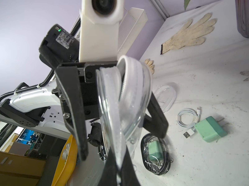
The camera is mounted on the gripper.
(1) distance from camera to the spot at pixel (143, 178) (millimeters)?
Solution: Around 349mm.
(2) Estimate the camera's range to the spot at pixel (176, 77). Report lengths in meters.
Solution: Around 0.430m.
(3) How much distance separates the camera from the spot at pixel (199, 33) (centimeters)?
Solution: Around 43.8cm.
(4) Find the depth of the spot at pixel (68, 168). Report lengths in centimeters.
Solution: Around 64.9cm.
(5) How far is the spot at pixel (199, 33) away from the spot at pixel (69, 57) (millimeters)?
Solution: Around 503mm.
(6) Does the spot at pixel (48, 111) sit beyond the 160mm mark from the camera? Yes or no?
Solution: Yes.
